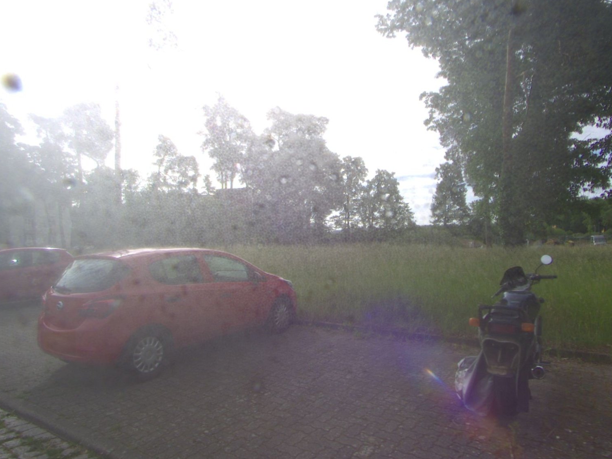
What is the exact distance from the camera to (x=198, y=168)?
76.9m

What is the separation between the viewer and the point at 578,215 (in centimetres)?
2167

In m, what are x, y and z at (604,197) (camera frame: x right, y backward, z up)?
(18.05, -23.89, 1.86)

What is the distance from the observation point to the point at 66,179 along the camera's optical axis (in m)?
75.3

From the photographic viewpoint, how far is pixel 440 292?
6.61m

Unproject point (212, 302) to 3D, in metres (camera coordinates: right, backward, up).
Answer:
(-1.26, -5.44, -0.95)

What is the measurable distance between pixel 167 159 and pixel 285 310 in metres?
77.9

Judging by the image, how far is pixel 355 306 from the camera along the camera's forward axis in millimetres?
7273

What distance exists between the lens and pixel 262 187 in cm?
7437

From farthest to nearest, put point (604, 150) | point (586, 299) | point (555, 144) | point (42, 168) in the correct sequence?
point (42, 168) > point (604, 150) > point (555, 144) > point (586, 299)

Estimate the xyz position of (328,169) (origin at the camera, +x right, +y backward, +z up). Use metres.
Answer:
(2.93, -52.41, 7.49)

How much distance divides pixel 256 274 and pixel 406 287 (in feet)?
10.9

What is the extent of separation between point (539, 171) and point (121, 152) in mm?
25051

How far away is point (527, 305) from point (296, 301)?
407 cm

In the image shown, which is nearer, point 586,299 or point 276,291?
point 586,299

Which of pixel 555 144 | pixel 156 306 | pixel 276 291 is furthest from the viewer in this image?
pixel 555 144

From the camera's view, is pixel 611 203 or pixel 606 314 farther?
pixel 611 203

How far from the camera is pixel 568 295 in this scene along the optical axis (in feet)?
18.3

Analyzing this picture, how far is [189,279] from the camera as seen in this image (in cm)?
552

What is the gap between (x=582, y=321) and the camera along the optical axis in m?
5.38

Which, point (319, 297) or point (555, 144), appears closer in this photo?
point (319, 297)

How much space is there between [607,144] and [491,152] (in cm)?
600

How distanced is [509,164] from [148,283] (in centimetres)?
2192
